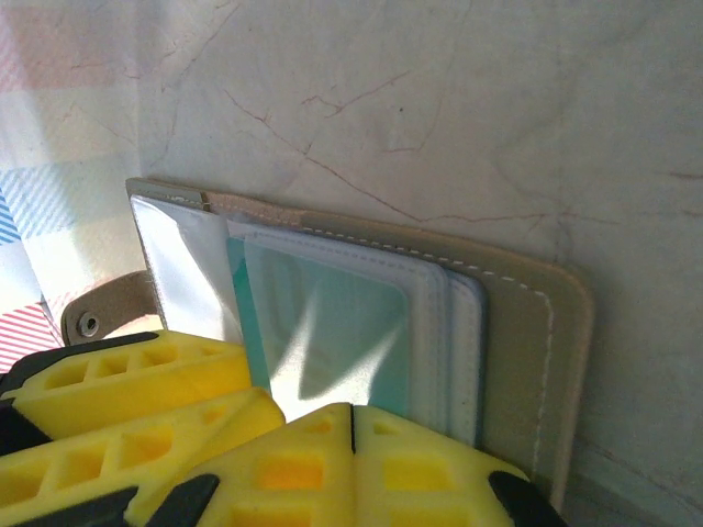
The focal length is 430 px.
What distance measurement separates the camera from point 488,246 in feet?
0.220

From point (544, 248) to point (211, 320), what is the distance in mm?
112

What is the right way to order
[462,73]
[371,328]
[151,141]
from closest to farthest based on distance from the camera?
[462,73] < [371,328] < [151,141]

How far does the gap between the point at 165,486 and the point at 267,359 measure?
39 millimetres

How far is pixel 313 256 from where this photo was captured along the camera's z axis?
0.285ft

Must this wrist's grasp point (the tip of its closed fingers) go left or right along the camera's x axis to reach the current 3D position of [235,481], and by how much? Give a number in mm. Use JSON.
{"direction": "left", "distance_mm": 17}

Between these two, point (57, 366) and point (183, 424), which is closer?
point (183, 424)

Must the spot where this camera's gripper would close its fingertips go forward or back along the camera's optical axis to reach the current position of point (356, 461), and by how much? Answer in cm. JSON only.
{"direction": "back", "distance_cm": 2.6}

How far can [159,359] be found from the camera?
0.128 meters

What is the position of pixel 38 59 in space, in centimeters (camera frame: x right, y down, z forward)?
(-14.7, -9.8, 20.4)

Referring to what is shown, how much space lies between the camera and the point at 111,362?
0.125 meters

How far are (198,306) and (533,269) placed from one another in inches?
4.55

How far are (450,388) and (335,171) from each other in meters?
0.046

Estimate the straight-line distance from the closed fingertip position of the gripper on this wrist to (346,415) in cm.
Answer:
1.2

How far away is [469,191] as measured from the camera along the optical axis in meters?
0.066

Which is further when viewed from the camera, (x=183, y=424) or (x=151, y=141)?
(x=151, y=141)

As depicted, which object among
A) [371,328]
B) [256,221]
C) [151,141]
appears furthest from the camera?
[151,141]

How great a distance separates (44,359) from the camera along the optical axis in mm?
126

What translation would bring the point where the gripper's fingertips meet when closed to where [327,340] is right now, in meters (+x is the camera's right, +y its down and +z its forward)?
(-0.005, -0.019, 0.000)

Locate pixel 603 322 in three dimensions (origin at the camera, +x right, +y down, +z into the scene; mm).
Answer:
(35, 8, 58)

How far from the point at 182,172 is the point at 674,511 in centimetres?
13.8

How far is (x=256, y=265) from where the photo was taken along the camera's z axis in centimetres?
10.2

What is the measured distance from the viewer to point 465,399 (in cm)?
7.4

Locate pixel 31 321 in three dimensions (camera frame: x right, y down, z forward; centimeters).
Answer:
(-43.0, 7.7, 58.3)

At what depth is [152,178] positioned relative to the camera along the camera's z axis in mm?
153

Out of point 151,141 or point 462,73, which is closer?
point 462,73
